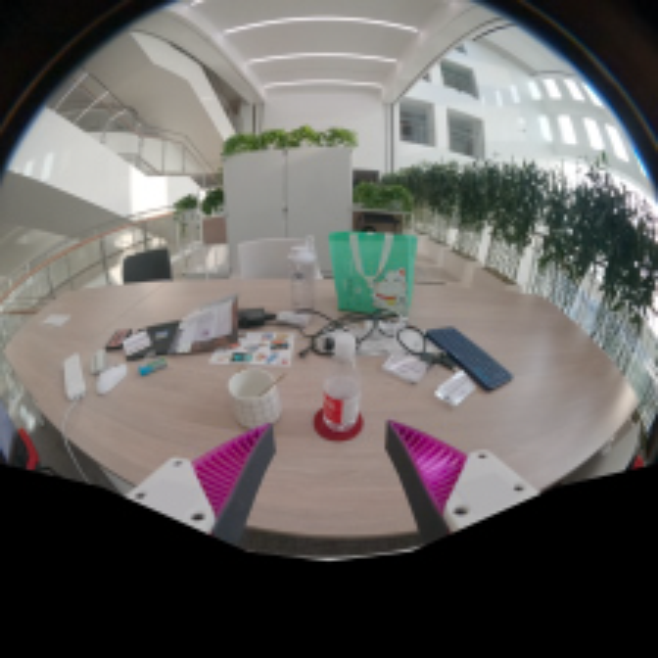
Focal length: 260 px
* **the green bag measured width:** 9 inches
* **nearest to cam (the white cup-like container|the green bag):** the white cup-like container
